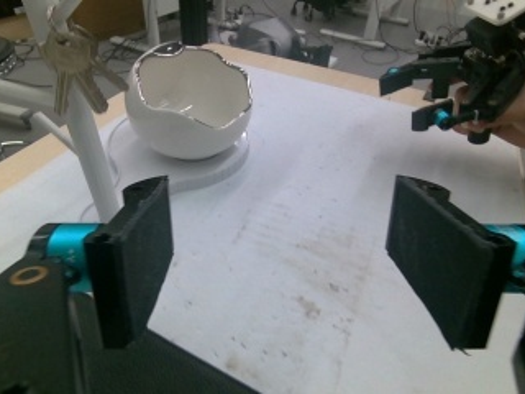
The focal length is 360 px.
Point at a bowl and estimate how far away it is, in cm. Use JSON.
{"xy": [187, 100], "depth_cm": 42.9}
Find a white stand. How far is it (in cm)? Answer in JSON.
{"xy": [391, 18], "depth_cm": 316.9}
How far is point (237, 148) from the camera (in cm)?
42.3
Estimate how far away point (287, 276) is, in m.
0.305
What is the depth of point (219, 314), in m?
0.275
